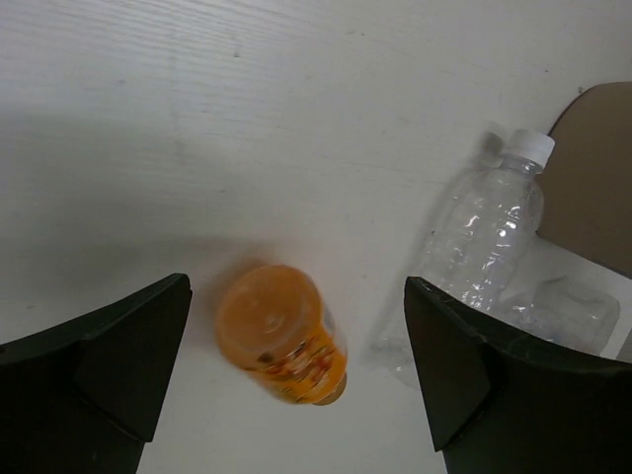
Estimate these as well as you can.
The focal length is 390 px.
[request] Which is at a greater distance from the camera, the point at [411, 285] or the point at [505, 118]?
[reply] point at [505, 118]
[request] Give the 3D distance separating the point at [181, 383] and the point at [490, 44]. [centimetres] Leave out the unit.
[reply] 31.7
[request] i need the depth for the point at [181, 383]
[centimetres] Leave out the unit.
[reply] 25.9
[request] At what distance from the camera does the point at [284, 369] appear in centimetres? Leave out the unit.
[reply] 20.0
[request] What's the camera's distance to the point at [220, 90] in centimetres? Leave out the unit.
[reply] 20.1
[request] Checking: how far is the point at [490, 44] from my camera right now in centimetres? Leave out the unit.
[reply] 27.0
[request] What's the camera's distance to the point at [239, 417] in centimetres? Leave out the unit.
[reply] 29.5
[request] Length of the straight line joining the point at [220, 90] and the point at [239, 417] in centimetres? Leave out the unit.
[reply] 23.3
